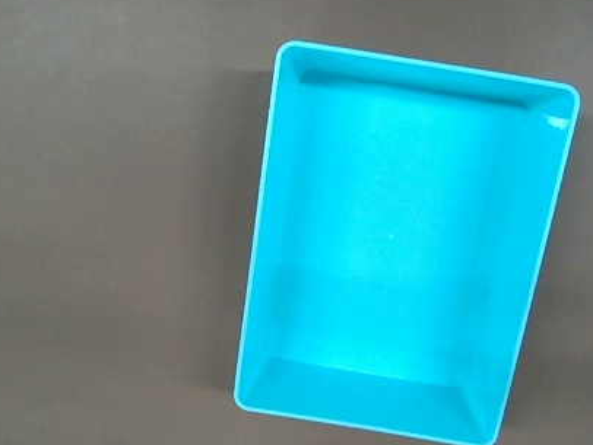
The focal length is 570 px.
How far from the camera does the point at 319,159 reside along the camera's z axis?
1.843 feet

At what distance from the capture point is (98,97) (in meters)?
0.577

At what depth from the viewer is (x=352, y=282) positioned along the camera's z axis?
0.579 meters

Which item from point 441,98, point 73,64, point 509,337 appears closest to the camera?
point 509,337

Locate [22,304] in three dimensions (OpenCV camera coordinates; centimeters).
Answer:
(-29.6, 8.9, 62.4)

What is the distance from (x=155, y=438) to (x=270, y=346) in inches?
7.03

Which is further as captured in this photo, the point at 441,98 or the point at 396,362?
the point at 396,362

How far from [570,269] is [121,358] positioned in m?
0.484

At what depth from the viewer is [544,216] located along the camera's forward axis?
45.9cm

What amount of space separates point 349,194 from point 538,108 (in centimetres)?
19.1

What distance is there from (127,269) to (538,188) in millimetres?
413

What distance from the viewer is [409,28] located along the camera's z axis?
0.533m

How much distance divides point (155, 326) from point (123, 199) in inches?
5.47

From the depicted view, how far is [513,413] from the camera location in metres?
0.584

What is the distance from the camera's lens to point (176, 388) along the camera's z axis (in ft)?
2.041

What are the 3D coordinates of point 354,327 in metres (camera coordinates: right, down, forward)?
(0.061, 0.111, 0.588)

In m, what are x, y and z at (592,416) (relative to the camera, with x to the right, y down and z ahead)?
(0.319, 0.209, 0.575)

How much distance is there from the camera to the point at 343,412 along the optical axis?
51.5 cm

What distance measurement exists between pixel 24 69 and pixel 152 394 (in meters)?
0.361

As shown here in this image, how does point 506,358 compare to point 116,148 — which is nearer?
point 506,358

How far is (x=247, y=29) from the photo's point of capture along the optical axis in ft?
1.805

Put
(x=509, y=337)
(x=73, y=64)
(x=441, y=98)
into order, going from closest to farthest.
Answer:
(x=509, y=337) < (x=441, y=98) < (x=73, y=64)

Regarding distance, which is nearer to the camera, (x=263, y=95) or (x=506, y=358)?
(x=506, y=358)
